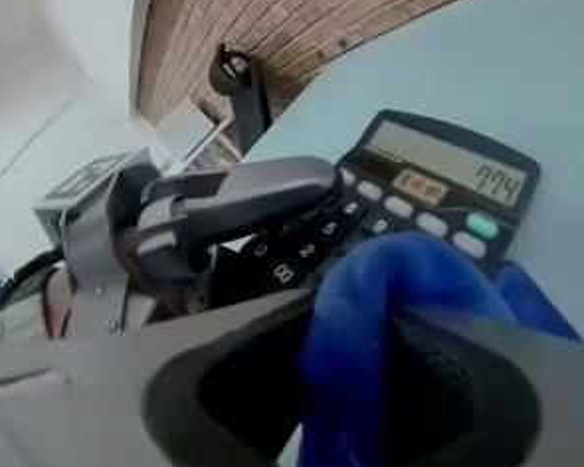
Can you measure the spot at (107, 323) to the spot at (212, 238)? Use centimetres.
Approximately 6.0 centimetres.

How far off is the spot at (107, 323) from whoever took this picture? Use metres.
It's 0.127 metres away.

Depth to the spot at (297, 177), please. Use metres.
0.145 metres from the camera.

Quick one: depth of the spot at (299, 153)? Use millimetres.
It's about 472 millimetres away.

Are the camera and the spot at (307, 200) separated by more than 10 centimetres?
yes

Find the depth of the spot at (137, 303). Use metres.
The camera is 0.132 metres from the spot at (137, 303).

